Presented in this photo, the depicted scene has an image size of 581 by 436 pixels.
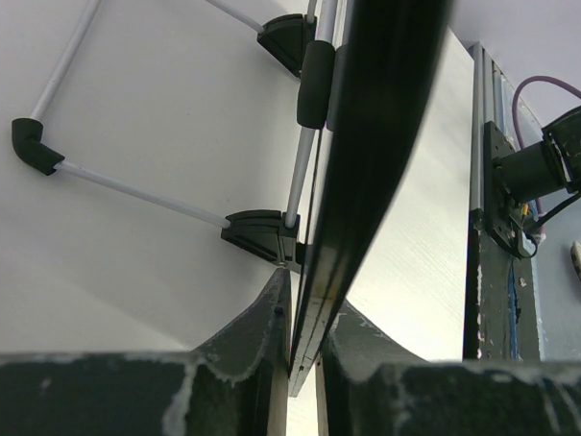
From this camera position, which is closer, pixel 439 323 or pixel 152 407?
pixel 152 407

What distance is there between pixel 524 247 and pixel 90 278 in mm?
469

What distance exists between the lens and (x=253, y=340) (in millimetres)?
82

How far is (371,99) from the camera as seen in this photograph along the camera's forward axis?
4.1 centimetres

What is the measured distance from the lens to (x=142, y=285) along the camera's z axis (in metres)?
0.195

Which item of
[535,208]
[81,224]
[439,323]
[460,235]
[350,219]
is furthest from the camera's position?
[535,208]

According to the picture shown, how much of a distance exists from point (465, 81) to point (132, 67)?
491 millimetres

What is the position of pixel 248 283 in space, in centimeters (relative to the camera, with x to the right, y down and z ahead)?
(-2.3, 3.7, 23.1)

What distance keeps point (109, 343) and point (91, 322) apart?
1.2 cm

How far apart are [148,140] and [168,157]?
0.043ft

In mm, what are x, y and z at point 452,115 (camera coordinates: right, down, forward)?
(201, -126, 505)

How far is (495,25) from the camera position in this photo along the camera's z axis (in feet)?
2.166

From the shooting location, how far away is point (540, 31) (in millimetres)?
648

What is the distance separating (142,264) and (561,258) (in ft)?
1.943

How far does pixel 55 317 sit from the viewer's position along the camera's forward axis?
168 millimetres

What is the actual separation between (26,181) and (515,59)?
2.484 ft

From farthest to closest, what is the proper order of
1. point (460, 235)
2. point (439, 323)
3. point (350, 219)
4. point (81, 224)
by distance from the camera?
point (460, 235) > point (439, 323) > point (81, 224) > point (350, 219)

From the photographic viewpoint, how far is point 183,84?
25.3cm

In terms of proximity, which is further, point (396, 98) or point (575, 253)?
point (575, 253)

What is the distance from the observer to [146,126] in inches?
8.91

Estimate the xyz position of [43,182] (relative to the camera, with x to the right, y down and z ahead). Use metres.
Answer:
(-0.107, -0.015, 0.184)

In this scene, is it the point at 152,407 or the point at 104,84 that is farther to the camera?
the point at 104,84

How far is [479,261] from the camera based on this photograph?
0.408 m
